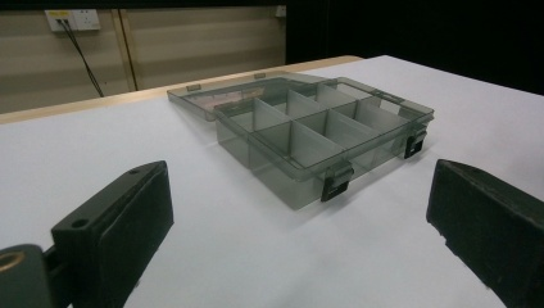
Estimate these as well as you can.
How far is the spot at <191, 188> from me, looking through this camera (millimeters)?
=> 234 mm
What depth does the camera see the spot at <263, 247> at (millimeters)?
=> 187 mm
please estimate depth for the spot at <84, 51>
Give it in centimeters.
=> 120.5 cm
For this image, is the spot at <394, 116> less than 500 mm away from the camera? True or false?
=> true
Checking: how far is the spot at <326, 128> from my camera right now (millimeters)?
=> 289 mm
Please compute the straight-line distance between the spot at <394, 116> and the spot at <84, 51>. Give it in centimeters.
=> 138.4 cm
